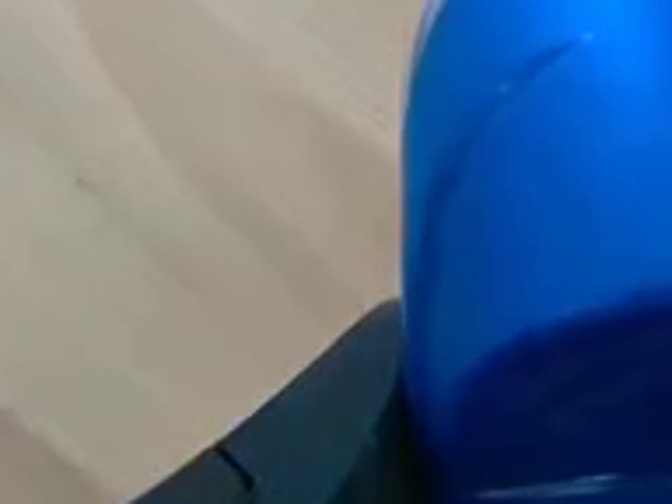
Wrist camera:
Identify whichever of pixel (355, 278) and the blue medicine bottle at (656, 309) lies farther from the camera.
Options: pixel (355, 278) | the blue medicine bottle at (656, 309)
pixel (355, 278)
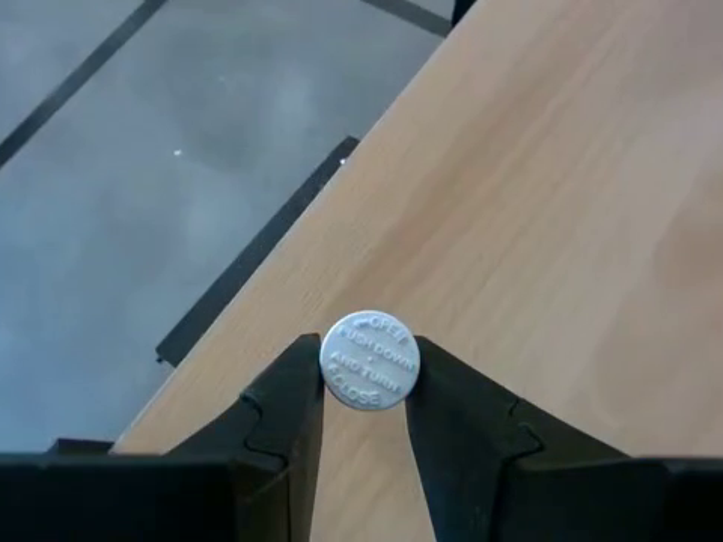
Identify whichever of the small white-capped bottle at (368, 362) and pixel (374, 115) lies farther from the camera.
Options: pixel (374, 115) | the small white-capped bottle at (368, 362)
pixel (374, 115)
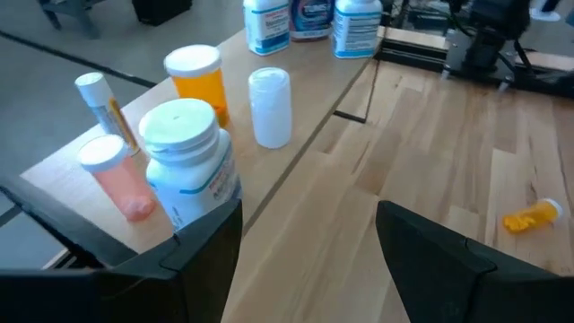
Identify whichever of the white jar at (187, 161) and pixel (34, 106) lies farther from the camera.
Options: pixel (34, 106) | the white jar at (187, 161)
pixel (34, 106)
